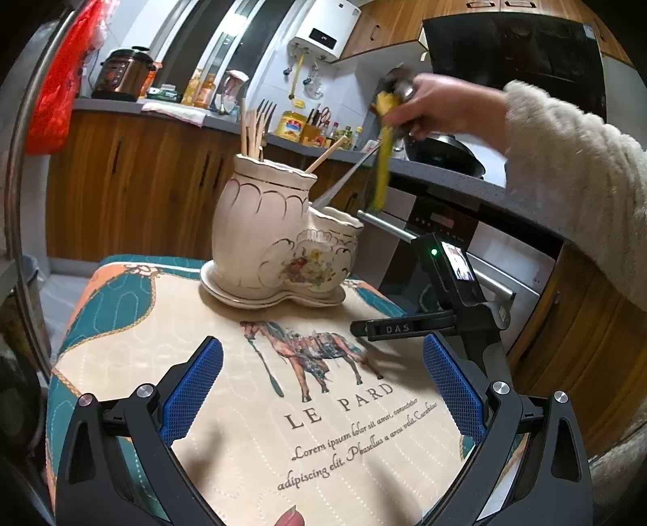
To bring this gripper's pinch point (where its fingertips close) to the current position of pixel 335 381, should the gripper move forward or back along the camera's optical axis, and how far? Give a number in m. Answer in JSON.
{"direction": "forward", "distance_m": 0.071}

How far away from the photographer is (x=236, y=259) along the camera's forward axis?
21.9cm

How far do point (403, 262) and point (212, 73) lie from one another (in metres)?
1.651

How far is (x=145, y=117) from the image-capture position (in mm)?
642

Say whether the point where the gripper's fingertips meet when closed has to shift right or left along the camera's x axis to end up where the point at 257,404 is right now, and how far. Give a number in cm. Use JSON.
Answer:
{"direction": "left", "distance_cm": 4.6}

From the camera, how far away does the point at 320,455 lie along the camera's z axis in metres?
0.127

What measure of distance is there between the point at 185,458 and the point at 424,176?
0.658 metres

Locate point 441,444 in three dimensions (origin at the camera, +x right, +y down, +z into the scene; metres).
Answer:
(0.099, 0.148, 0.153)

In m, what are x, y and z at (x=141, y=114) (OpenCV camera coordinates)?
(-0.692, -0.583, 0.619)

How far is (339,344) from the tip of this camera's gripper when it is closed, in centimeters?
13.5

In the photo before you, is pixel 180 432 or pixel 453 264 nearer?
pixel 180 432

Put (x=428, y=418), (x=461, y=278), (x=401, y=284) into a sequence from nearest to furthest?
(x=428, y=418), (x=461, y=278), (x=401, y=284)

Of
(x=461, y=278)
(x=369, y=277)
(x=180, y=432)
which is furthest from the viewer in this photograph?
(x=369, y=277)

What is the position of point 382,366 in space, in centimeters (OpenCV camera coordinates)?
(6.1, 10.3, 24.1)

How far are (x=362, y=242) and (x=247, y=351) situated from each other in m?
0.605

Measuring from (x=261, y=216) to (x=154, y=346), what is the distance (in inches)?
5.53

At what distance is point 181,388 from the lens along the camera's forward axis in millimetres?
71

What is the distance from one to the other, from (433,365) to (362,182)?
2.481ft

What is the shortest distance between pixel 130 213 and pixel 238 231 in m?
0.949

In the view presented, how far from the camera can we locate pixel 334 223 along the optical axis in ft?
0.843

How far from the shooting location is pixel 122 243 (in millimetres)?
815

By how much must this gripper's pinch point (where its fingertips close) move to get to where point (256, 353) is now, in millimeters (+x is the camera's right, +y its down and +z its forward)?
(-58, 40, 71)

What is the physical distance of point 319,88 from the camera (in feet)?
4.622

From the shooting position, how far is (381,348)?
0.272m

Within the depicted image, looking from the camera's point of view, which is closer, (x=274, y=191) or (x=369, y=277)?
(x=274, y=191)

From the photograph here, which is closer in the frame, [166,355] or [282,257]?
[166,355]

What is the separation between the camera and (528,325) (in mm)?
355
